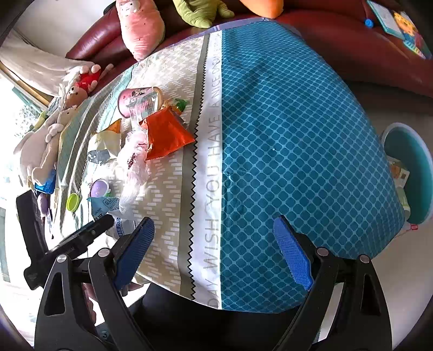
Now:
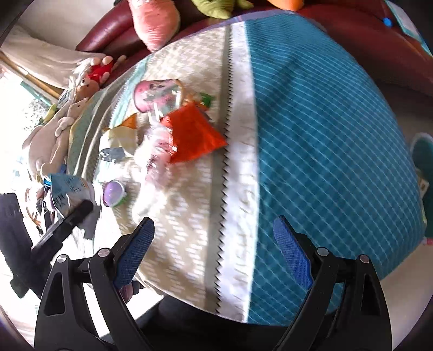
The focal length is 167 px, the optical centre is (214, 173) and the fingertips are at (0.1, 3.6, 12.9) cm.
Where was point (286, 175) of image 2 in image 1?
[248, 165]
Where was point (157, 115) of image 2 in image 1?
[137, 119]
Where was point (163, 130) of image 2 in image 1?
[142, 132]
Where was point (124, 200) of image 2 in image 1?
[109, 196]
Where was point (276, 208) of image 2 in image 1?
[239, 194]
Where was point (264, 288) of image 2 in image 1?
[232, 270]
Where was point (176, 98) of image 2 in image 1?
[154, 103]
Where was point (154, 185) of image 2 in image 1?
[136, 180]
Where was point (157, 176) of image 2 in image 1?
[138, 171]
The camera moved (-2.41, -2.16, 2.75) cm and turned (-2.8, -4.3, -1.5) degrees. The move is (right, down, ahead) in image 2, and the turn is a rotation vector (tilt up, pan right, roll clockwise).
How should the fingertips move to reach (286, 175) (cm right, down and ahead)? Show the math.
Match in image 1: (248, 165)
Lens distortion: too large to triangulate
Depth ≈ 18.0 cm
Right of the camera ≈ 8.3 cm
Down from the camera ≈ 0.2 cm
From the fingertips = (right, down, depth) - fingertips = (8.3, 0.2, 18.0) - (0.1, 3.6, 12.9) = (8.2, -3.4, 5.1) cm
Between the fingers? no
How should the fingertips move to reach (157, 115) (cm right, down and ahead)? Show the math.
Match in image 1: (137, 119)
Lens distortion: too large to triangulate
Depth ≈ 24.8 cm
Right of the camera ≈ -9.4 cm
Down from the camera ≈ -9.5 cm
From the fingertips = (right, down, depth) - fingertips = (-9.4, -9.5, 24.8) - (0.1, 3.6, 12.9) = (-9.5, -13.1, 11.9) cm
Between the fingers? no
